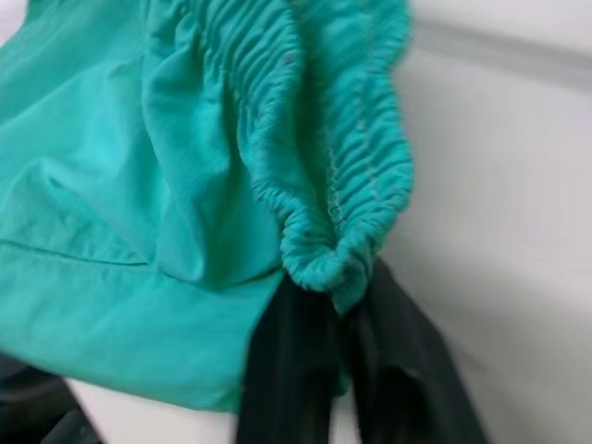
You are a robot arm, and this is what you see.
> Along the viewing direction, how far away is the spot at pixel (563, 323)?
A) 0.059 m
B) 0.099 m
B) 0.099 m
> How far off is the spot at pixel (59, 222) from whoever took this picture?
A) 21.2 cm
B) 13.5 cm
B) 13.5 cm
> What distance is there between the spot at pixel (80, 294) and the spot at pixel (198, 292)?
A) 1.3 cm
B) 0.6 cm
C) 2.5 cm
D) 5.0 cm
D) 5.0 cm
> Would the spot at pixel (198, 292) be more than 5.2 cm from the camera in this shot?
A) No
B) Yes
B) Yes
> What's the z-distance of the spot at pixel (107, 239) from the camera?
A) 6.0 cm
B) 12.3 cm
B) 12.3 cm
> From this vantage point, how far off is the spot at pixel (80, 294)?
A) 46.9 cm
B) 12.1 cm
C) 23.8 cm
B) 12.1 cm
